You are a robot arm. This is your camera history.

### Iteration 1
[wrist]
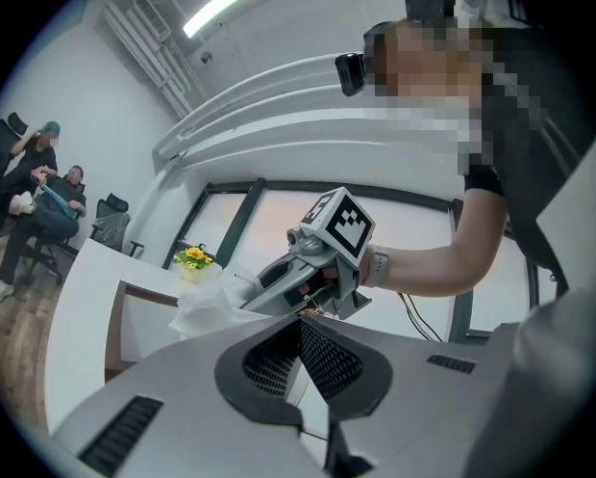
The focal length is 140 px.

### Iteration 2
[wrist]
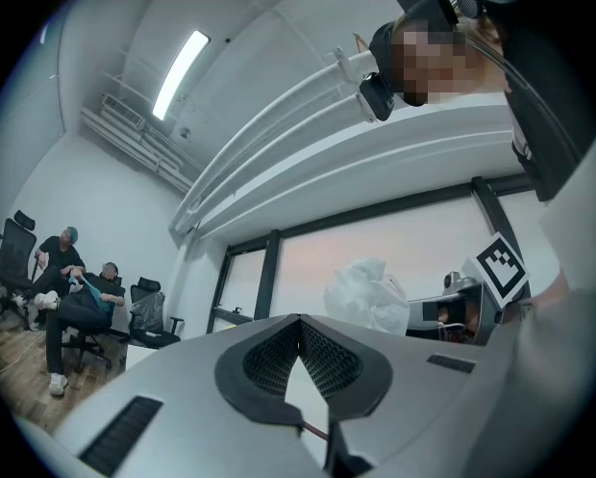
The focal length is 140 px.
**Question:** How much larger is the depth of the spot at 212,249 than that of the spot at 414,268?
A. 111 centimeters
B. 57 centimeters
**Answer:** A

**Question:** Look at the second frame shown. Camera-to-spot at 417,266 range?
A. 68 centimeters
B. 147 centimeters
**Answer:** A

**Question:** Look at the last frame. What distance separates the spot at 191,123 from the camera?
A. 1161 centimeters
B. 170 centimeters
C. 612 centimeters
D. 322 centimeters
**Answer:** B

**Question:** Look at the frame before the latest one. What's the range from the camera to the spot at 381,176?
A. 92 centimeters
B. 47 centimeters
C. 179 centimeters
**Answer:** A

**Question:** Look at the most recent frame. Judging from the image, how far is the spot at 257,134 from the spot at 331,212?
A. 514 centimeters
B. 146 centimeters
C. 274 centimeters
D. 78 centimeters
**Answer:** D

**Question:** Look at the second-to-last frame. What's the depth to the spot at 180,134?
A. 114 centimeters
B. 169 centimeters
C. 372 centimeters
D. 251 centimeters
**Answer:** B

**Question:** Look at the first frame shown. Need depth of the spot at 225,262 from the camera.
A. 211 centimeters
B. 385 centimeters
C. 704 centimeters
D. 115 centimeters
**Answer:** D

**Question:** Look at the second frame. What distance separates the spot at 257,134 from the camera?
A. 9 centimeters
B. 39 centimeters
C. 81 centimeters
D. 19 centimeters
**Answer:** C

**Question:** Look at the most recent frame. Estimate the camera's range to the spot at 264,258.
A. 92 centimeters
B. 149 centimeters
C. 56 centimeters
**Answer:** B

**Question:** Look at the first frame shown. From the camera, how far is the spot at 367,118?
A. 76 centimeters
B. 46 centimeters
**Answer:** A

